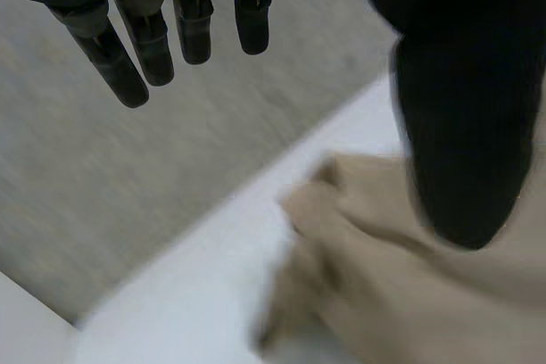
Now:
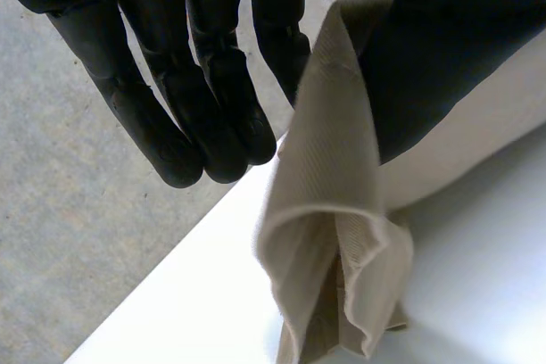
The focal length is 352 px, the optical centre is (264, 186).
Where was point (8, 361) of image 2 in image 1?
[62, 292]
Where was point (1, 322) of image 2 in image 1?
[59, 261]
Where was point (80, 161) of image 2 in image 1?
[133, 139]
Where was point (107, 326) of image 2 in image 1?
[141, 277]
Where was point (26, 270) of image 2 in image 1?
[81, 224]
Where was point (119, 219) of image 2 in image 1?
[159, 191]
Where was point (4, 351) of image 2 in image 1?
[59, 283]
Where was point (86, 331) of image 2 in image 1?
[122, 278]
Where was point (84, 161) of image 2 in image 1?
[136, 140]
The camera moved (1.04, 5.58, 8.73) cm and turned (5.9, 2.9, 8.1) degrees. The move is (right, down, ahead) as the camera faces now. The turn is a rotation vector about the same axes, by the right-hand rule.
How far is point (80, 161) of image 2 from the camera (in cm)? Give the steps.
Same point in image 1: (133, 139)
Lens distortion: small
Without the rotation = (133, 139) rotated by (-5.9, -2.9, -8.1) degrees = (110, 195)
Parallax in y = 195 - 161 = 34 px
Pixels from centre = 195 - 186 = 9 px
Depth = (focal length * move down - pixels from centre * move ahead) / parallax = (352 * 5.58 - 9 * 8.73) / 34 = (1964.16 - 78.57) / 34 = 1885.59 / 34 = 55.5 cm
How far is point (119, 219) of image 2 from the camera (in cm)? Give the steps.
Same point in image 1: (159, 191)
Lens distortion: small
Without the rotation = (159, 191) rotated by (-5.9, -2.9, -8.1) degrees = (143, 244)
Parallax in y = 244 - 219 = 25 px
Pixels from centre = 244 - 186 = 58 px
Depth = (focal length * move down - pixels from centre * move ahead) / parallax = (352 * 5.58 - 58 * 8.73) / 25 = (1964.16 - 506.34) / 25 = 1457.82 / 25 = 58.3 cm
